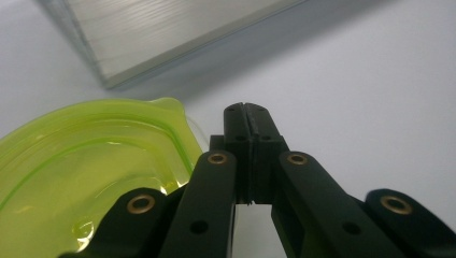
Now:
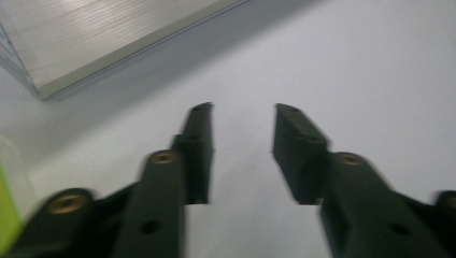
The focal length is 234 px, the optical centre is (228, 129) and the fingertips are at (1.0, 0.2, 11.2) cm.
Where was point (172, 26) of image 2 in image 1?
[230, 26]
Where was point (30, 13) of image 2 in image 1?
[97, 3]
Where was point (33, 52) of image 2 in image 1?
[102, 42]
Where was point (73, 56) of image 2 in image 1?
[137, 49]
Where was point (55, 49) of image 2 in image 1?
[121, 41]
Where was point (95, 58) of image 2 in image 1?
[157, 53]
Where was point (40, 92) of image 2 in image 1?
[107, 82]
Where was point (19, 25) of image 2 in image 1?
[89, 14]
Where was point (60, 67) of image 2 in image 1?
[126, 59]
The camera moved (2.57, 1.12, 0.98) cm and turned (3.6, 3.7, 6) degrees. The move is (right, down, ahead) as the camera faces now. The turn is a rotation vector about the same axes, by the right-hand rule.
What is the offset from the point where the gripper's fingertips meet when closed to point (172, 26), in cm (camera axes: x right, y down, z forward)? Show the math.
Match in image 1: (230, 26)
Lens distortion: small
Without the rotation = (230, 26) rotated by (-3.6, -3.7, -6) degrees = (205, 44)
Shift in x = 205 − 172 = 33 px
Pixels from centre = 205 − 228 = -23 px
Depth = (focal length × move right − pixels from centre × move ahead) ÷ shift = (234 × 2.57 − (-23) × 0.98) ÷ 33 = (601.38 − (-22.54)) ÷ 33 = 623.92 ÷ 33 = 18.9 cm
Right of the camera = (x − centre x) × depth ÷ focal length = (172 − 228) × 18.9 ÷ 234 = -4.5 cm
Down from the camera = (y − centre y) × depth ÷ focal length = (26 − 129) × 18.9 ÷ 234 = -8.3 cm
Offset = (right, down, depth) − fingertips = (-4.5, -8.3, 18.9) − (1.0, 0.2, 11.2) = (-5.5, -8.5, 7.7) cm
Between the fingers? no
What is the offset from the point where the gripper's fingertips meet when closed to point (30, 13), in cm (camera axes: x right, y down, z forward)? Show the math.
Match in image 1: (97, 3)
Lens distortion: small
Without the rotation = (97, 3) rotated by (-3.6, -3.7, -6) degrees = (69, 32)
Shift in x = 69 − 30 = 39 px
Pixels from centre = 69 − 228 = -159 px
Depth = (focal length × move right − pixels from centre × move ahead) ÷ shift = (234 × 2.57 − (-159) × 0.98) ÷ 39 = (601.38 − (-155.82)) ÷ 39 = 757.2 ÷ 39 = 19.4 cm
Right of the camera = (x − centre x) × depth ÷ focal length = (30 − 228) × 19.4 ÷ 234 = -16.4 cm
Down from the camera = (y − centre y) × depth ÷ focal length = (13 − 129) × 19.4 ÷ 234 = -9.6 cm
Offset = (right, down, depth) − fingertips = (-16.4, -9.6, 19.4) − (1.0, 0.2, 11.2) = (-17.4, -9.8, 8.2) cm
Between the fingers? no
